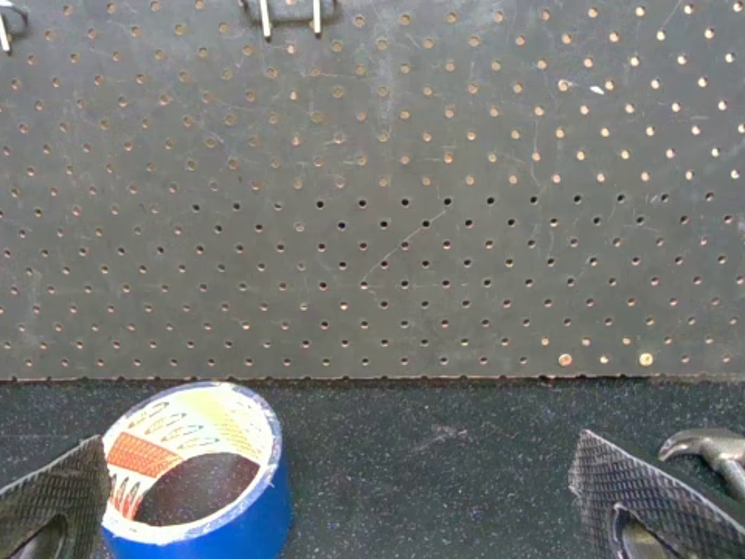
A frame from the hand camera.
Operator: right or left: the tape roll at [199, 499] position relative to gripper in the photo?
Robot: left
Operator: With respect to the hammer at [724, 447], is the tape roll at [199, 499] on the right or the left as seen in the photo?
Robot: left
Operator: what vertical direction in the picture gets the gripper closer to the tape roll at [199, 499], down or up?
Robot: down
